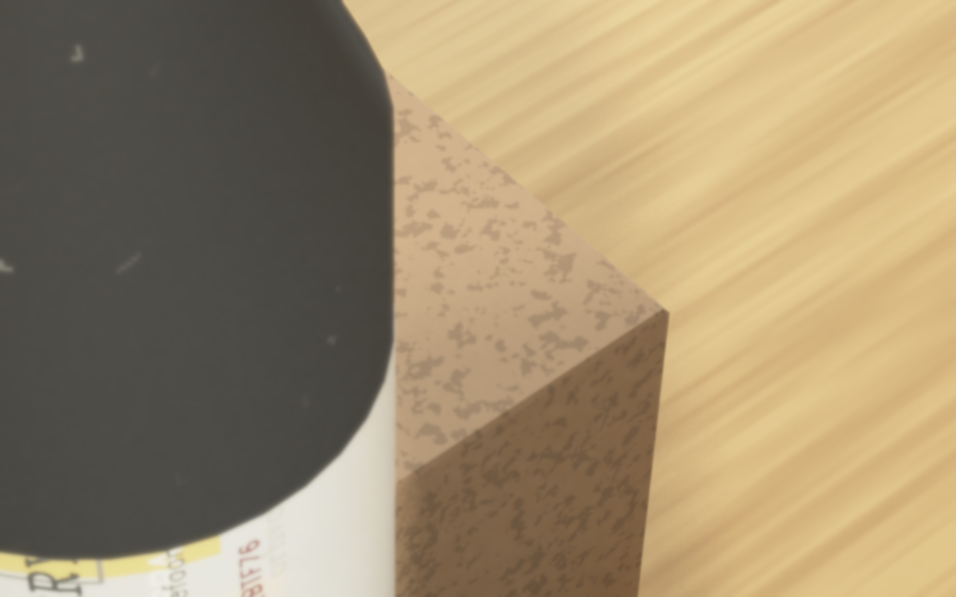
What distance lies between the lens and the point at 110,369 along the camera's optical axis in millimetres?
315

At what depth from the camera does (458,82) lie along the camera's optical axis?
611mm

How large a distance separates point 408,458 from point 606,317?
0.043 meters

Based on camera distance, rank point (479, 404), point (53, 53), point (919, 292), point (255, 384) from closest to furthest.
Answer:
point (53, 53) → point (255, 384) → point (479, 404) → point (919, 292)

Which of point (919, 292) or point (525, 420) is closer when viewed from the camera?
point (525, 420)

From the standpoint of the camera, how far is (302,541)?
0.356 meters

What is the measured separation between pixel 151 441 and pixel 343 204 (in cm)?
3.5

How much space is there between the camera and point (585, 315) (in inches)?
17.87

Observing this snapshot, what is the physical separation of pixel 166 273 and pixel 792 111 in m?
0.316

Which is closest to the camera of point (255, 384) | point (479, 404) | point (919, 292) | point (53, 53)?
point (53, 53)

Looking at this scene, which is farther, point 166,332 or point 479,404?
point 479,404

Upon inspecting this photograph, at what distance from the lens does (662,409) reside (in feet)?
1.811

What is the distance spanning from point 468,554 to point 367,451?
0.102 meters

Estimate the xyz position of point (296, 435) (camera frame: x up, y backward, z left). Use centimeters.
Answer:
(-1.7, -34.0, 2.2)

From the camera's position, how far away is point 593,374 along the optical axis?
0.451m

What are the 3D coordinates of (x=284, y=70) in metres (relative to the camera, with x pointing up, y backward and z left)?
(0.025, -0.315, 0.022)

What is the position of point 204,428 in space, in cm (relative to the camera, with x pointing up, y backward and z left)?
(-1.5, -32.7, 3.2)

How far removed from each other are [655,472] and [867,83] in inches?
4.70

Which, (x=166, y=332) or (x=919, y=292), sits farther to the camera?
(x=919, y=292)

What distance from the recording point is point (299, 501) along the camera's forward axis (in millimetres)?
350

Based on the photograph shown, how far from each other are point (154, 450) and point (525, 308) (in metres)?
0.136

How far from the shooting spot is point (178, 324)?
314 millimetres

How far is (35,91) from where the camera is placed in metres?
0.299
